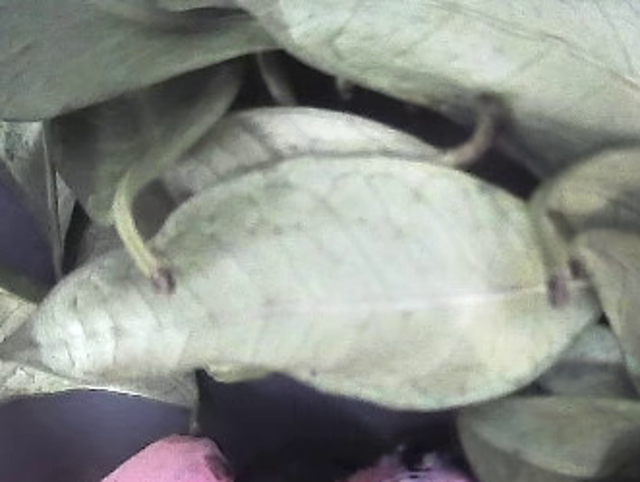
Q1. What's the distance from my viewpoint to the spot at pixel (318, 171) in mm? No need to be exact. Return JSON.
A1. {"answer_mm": 88}

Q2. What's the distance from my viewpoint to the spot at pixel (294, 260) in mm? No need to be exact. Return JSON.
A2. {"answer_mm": 87}

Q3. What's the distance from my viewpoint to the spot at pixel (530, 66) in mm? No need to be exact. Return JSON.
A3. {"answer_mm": 87}

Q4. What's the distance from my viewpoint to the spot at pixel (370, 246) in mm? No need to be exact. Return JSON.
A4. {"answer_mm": 87}

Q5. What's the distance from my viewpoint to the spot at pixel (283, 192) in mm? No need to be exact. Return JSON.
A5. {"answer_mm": 88}

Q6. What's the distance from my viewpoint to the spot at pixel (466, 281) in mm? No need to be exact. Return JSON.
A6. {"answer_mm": 88}

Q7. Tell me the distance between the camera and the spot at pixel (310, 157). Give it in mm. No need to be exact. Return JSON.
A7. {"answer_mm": 89}

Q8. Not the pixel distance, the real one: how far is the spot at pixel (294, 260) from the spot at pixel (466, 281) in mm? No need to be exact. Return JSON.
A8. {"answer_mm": 22}

